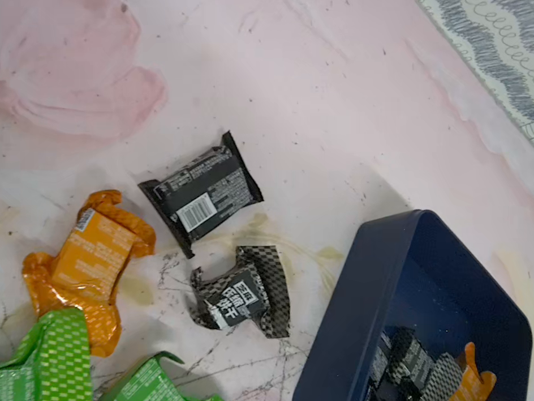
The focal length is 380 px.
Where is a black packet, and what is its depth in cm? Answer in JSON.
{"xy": [205, 193], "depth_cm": 25.5}
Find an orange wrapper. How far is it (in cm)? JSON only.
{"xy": [72, 278], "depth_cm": 20.3}
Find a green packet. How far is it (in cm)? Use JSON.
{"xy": [144, 399], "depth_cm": 21.1}
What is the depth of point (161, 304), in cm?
24.3
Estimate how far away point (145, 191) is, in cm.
23.4
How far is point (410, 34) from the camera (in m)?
0.44
